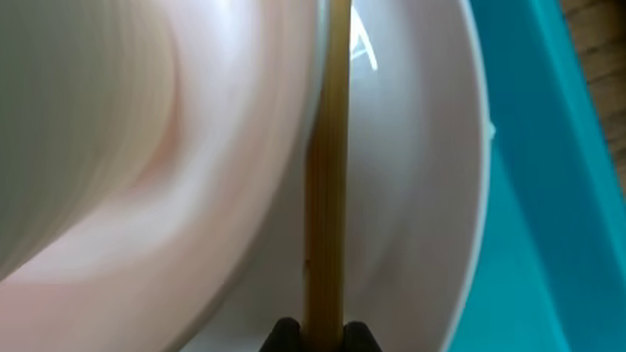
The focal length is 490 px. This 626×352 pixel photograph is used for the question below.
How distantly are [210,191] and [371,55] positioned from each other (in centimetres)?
5.1

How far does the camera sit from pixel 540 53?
0.095 meters

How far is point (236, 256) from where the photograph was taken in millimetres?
123

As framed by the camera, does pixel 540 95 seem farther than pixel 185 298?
No

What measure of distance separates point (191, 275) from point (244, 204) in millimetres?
23

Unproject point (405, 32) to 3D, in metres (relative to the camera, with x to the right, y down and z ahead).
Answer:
(0.020, -0.031, 0.104)

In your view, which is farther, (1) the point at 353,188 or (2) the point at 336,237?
(1) the point at 353,188

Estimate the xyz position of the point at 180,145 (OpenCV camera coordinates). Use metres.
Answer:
(-0.033, -0.008, 0.122)

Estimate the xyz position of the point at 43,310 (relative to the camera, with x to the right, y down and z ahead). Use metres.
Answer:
(-0.067, 0.033, 0.122)

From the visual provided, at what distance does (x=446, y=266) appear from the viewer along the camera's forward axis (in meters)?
0.110

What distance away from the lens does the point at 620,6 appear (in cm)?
10.7

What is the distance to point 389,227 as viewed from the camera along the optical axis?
11.4 centimetres

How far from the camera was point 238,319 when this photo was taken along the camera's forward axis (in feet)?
0.398

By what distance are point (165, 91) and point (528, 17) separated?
0.081 m

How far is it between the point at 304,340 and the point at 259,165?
0.046m

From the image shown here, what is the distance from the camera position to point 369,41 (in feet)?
0.356

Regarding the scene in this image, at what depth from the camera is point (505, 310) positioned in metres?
0.113

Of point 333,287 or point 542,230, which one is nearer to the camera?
point 333,287

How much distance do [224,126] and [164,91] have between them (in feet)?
0.053

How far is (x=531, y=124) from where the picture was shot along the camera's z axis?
0.333 ft

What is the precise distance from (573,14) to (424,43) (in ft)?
0.118
